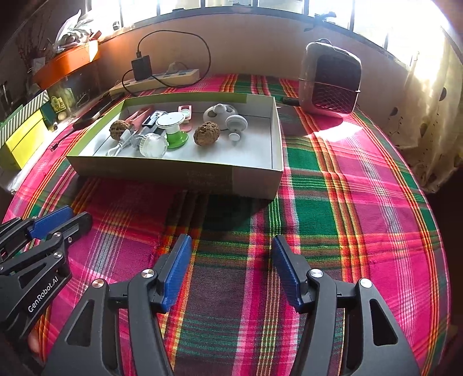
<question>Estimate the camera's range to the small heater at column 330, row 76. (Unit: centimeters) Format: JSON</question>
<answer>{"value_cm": 20.0}</answer>
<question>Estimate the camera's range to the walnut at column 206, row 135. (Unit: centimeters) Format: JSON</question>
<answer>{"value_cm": 17.6}</answer>
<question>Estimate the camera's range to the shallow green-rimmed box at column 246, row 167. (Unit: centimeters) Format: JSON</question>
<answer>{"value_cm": 12.6}</answer>
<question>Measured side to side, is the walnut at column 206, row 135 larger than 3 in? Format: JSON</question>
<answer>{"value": false}</answer>
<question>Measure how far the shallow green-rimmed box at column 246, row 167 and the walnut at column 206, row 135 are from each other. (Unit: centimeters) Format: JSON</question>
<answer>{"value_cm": 7.5}</answer>
